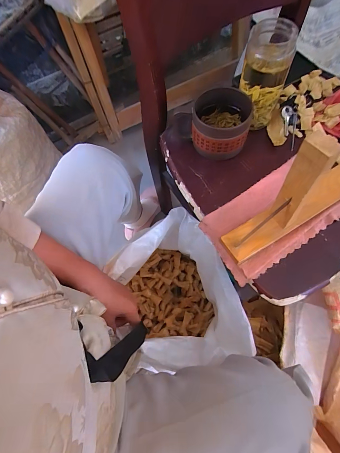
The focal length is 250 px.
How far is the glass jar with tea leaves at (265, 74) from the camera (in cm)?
41.4
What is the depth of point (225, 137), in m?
0.404
